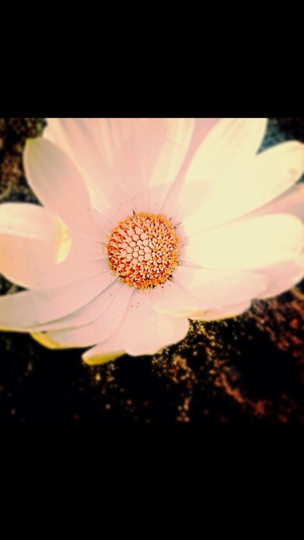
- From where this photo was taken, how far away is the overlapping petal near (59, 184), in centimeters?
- 10.9 centimeters
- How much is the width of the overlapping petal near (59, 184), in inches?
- 0.3 inches
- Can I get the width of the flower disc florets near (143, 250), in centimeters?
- 1.4 centimeters
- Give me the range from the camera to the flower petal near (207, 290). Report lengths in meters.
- 0.111 meters
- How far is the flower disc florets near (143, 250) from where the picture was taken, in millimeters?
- 118 millimeters
